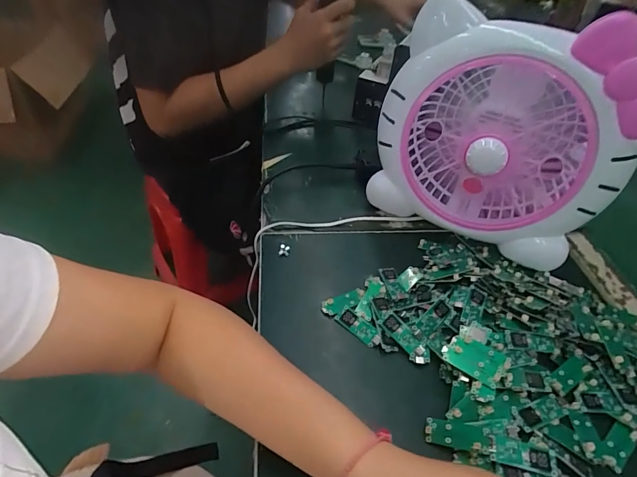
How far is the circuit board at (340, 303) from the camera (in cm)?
41.0
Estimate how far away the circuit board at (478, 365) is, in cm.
34.6
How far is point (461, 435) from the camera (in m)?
0.30
